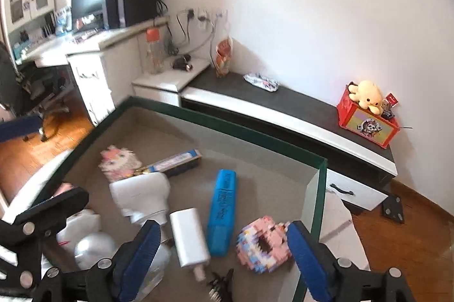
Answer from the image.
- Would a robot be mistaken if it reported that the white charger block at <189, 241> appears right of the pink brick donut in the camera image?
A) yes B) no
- A) yes
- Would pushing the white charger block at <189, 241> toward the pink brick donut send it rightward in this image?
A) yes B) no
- A) yes
